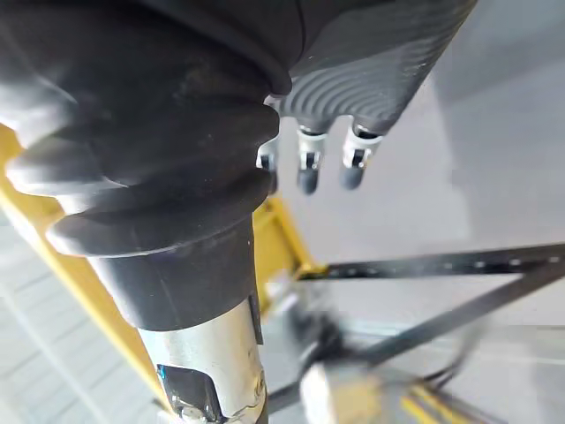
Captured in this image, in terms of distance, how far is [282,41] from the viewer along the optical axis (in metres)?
0.062

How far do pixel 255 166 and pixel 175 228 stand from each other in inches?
1.11

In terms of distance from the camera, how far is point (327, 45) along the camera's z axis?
74 mm

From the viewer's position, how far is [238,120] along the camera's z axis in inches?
2.38

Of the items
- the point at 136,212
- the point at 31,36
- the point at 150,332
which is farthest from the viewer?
the point at 150,332

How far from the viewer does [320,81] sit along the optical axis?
0.092 metres

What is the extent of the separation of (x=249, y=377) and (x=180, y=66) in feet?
0.372

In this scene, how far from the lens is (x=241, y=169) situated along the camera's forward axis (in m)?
0.070

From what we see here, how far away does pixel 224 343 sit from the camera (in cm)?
9.3

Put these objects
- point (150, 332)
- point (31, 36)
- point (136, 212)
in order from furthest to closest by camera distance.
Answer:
point (150, 332), point (136, 212), point (31, 36)

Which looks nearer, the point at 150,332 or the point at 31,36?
the point at 31,36

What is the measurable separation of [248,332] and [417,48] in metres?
0.106

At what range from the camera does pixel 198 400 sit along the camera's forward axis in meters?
0.096

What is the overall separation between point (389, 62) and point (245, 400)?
0.446ft

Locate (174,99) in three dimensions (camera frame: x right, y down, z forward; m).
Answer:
(-0.020, -0.024, 0.052)

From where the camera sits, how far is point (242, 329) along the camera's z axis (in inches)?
3.76

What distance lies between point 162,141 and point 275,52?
3.4 cm

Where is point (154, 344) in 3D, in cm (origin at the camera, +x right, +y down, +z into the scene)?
(-4.2, 4.2, 9.2)

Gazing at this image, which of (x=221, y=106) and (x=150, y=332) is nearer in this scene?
(x=221, y=106)

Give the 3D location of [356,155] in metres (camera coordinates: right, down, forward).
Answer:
(0.050, -0.042, 0.165)

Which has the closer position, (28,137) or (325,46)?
(28,137)

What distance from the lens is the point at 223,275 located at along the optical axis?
0.085m

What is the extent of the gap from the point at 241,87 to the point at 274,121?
0.013 m
